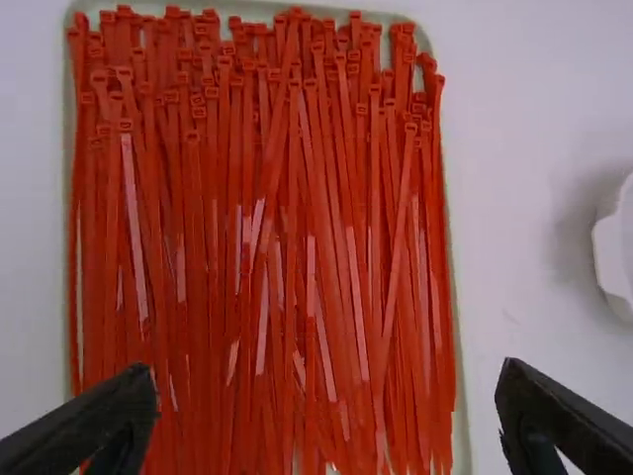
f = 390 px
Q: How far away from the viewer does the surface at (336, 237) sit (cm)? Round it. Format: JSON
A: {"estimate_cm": 27}
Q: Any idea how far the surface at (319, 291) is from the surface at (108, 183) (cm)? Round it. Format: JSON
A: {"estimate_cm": 15}
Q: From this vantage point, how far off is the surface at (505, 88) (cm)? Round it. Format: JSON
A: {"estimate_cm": 33}
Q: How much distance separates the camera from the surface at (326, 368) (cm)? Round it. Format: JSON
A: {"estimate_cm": 26}
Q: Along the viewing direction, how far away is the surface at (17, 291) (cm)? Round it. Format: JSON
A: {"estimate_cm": 23}
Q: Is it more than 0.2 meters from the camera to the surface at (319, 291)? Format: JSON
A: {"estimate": true}
